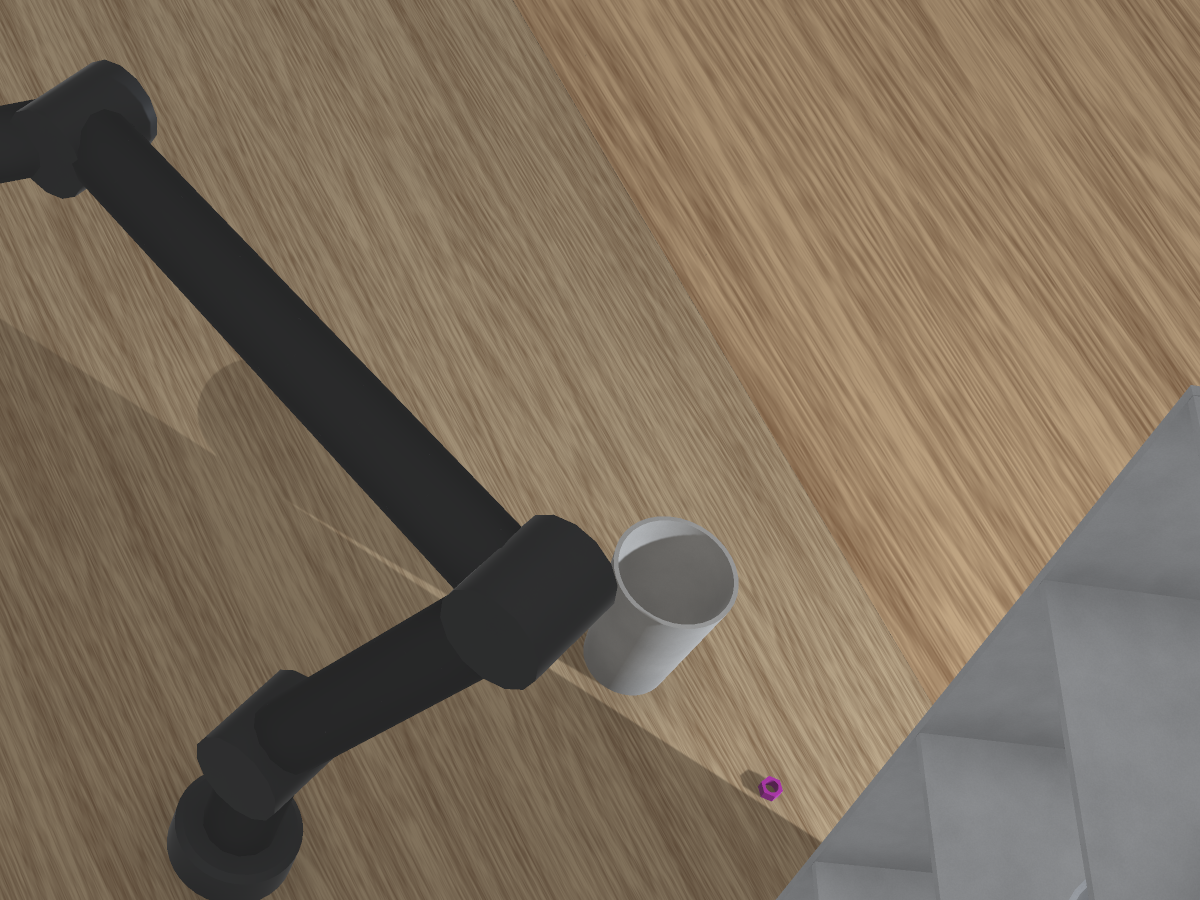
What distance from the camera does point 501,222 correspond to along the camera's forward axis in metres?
1.899

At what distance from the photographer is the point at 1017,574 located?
2.853 m

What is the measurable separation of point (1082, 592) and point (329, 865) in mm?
528

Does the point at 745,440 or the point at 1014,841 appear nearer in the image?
the point at 1014,841

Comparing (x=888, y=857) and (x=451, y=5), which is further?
(x=451, y=5)

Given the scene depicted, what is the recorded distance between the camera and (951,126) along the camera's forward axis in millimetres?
3208

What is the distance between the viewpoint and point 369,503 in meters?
1.732

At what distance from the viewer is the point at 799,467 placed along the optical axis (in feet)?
9.340

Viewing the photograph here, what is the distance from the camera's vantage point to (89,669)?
1.607 meters

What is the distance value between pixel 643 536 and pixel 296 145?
1.365 feet

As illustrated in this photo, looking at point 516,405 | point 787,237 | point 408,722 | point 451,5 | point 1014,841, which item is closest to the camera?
point 1014,841

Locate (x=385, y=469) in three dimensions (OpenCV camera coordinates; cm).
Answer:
(-10.2, 0.9, 129.2)

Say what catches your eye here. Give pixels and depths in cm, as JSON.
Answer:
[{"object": "nut", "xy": [772, 783], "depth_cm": 169.9}]

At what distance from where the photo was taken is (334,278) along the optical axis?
1.827 metres

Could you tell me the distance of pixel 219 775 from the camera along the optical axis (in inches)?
57.40

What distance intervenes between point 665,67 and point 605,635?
1558 millimetres

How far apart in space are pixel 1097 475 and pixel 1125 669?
68.84 inches

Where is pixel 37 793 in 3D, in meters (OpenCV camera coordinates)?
(-0.322, 0.197, 1.552)
